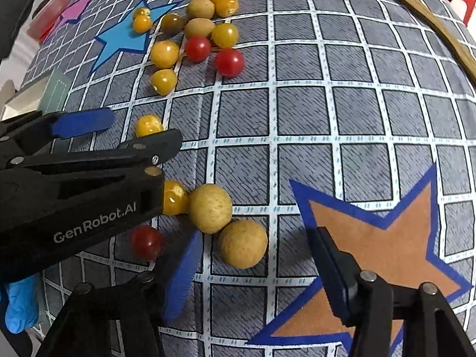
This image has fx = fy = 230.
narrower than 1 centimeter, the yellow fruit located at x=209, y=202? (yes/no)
no
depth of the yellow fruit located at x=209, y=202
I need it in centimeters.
11.4
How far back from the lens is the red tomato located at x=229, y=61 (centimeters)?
13.9
